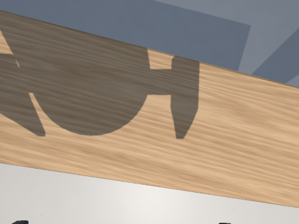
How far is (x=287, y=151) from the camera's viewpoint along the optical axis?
0.780 ft

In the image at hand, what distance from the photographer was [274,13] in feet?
3.77

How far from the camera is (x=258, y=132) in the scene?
0.24 metres

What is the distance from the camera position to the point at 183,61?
0.751 feet

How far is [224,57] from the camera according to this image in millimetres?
1136

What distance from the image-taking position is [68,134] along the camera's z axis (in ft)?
0.73

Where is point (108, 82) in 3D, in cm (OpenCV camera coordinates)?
(-3.6, -2.6, 22.4)

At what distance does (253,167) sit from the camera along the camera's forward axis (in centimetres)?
23.6

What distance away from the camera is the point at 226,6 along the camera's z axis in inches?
44.58

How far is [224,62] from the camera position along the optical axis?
1.14 metres
